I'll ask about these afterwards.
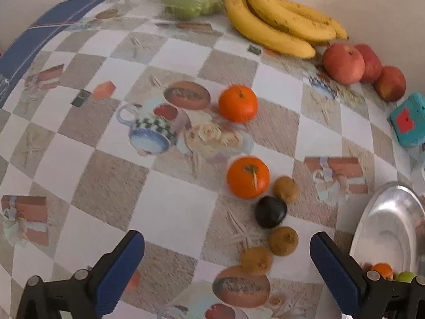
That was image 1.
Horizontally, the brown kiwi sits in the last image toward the right.
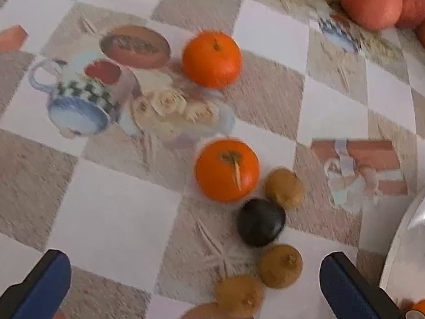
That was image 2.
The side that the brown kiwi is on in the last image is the right.
